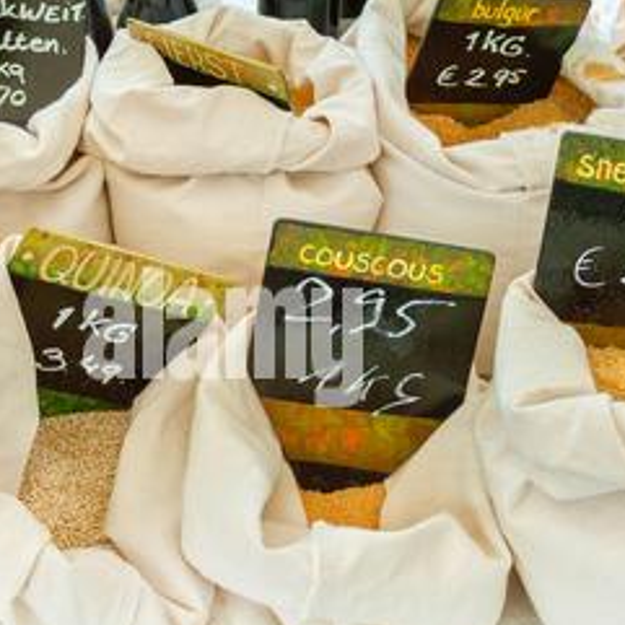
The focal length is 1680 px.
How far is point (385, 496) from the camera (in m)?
1.333
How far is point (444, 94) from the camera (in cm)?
160.0
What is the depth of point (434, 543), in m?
1.216
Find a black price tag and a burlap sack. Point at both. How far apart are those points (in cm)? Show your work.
Black price tag: pixel (364, 346), depth ~ 130.0 cm
Burlap sack: pixel (9, 566), depth ~ 122.0 cm
Difference across the image ~ 30.9 cm
Depth difference = 130.0 - 122.0 = 8.0 cm
Total distance = sqrt(difference across the image**2 + depth difference**2) = sqrt(30.9**2 + 8.0**2) = 31.9 cm
